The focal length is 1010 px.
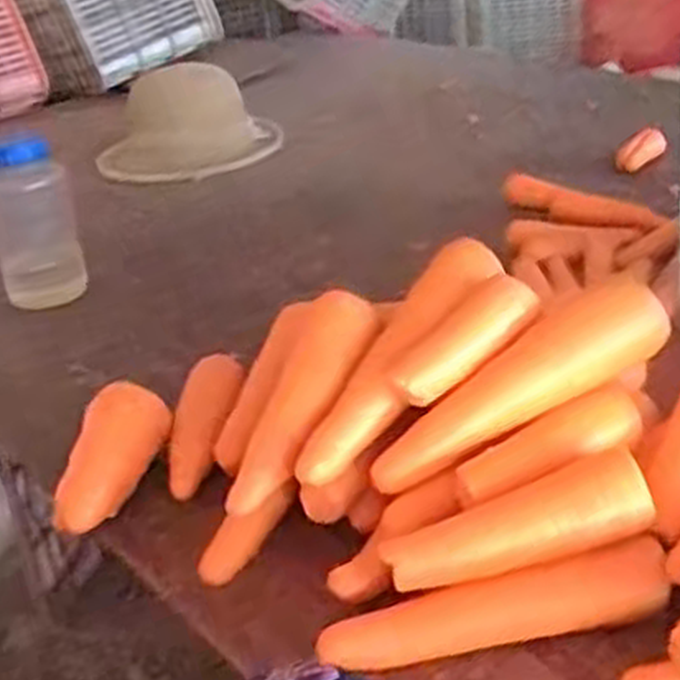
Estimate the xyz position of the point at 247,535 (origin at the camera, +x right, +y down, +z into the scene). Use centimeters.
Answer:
(-5.9, 12.5, 66.5)

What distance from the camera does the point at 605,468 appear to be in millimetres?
588

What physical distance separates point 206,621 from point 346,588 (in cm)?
10.0

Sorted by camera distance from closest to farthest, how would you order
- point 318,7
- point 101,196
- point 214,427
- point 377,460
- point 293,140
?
point 377,460, point 214,427, point 101,196, point 293,140, point 318,7

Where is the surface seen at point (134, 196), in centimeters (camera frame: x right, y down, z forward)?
(-27.0, -18.9, 133.1)

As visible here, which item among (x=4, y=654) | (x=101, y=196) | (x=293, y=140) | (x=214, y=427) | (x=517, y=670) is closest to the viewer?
(x=517, y=670)

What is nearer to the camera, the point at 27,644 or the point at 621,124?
the point at 27,644

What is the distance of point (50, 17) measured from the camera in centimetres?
178.8

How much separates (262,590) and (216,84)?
3.229 feet

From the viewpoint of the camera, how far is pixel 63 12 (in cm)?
180.5

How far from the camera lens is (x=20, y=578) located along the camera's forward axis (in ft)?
3.64

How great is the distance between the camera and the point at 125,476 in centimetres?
74.0

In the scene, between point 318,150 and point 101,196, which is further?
point 318,150

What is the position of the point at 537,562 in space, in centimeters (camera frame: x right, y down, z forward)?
(11.4, 12.8, 58.4)

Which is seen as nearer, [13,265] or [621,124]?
[13,265]

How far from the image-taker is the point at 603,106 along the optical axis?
5.065ft

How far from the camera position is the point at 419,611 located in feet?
1.94

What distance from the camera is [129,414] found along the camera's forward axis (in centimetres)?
74.2

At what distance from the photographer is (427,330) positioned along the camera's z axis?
0.67m

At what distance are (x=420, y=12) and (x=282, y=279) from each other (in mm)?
1249

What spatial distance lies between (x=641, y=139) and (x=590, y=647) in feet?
2.62

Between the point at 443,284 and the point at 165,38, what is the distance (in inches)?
53.49

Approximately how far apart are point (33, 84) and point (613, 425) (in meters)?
1.41
